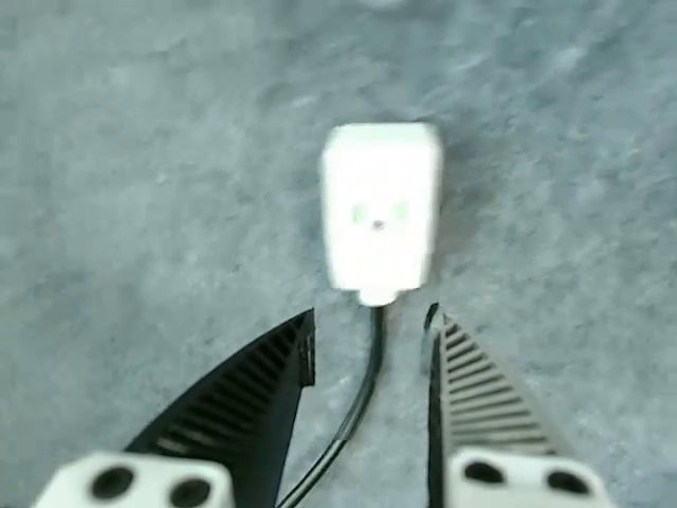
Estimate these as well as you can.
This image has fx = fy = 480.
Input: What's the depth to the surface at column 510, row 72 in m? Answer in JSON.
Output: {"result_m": 0.138}
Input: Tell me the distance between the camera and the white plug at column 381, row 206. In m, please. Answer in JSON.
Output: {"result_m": 0.131}
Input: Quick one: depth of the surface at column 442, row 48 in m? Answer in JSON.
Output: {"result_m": 0.137}
